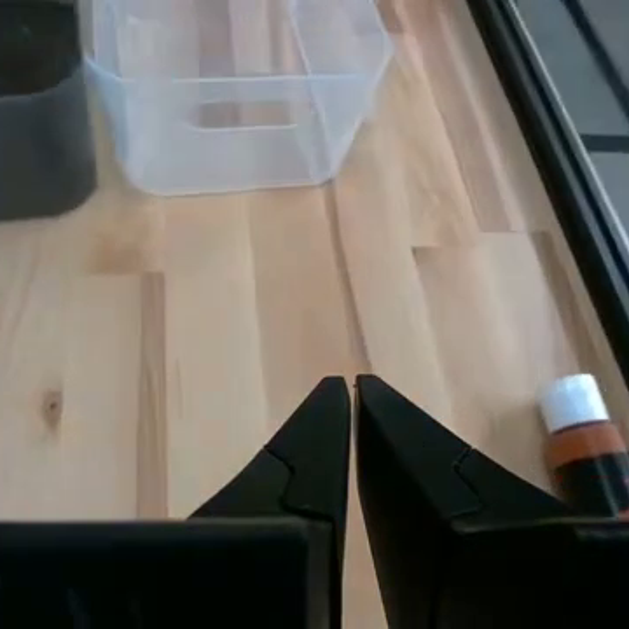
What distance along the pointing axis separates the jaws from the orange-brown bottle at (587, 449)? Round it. ~0.11 meters.
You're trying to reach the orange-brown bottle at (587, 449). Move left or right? Right.
